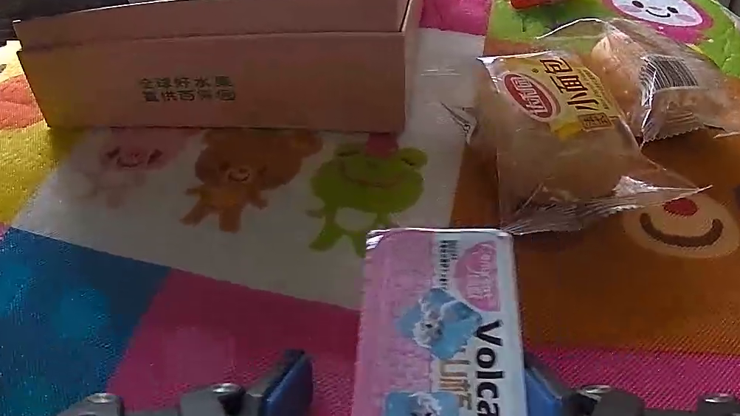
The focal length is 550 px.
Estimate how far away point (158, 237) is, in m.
0.20
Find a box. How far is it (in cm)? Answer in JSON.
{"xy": [305, 59], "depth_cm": 21.9}
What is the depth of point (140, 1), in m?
0.31
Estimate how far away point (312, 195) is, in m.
0.22
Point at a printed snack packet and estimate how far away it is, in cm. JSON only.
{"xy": [440, 415], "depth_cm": 11.1}
